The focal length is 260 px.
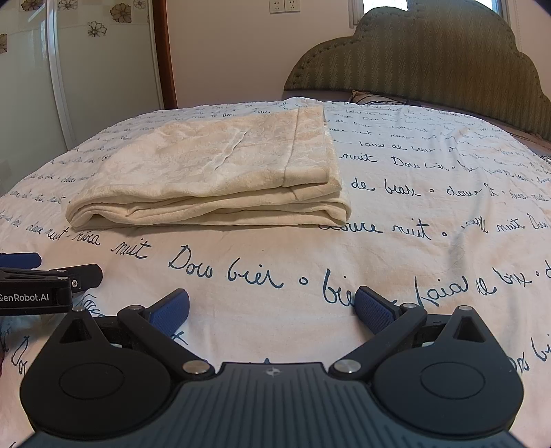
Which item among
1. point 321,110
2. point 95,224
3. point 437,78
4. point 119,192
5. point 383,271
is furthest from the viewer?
point 437,78

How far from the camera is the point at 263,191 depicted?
0.609 ft

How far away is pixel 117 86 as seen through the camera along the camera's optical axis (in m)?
1.035

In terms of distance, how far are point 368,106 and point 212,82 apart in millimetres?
1197

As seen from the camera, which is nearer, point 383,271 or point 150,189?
point 383,271

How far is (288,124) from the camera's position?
10.88 inches

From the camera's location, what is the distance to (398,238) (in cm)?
17.0

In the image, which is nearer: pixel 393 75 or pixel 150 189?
pixel 150 189

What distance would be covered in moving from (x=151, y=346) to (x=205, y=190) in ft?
0.440

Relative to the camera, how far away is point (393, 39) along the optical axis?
1.014 m

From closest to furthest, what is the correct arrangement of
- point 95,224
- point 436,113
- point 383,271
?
point 383,271
point 95,224
point 436,113

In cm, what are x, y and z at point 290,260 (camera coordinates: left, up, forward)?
(-1.1, -1.8, 16.2)

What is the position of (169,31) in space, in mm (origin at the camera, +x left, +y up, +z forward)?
(685, 1325, 1210)

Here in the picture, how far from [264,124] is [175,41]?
160.6 centimetres

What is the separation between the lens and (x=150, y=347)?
63 mm

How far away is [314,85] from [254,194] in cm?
139.2

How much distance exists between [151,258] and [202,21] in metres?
1.706

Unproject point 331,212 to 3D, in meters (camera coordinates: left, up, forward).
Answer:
(-0.042, 0.015, 0.187)

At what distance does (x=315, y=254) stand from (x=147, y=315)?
11.1cm

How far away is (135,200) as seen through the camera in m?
0.183

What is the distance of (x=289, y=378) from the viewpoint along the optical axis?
5.5 cm

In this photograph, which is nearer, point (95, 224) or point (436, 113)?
point (95, 224)

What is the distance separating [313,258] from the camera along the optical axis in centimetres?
16.3
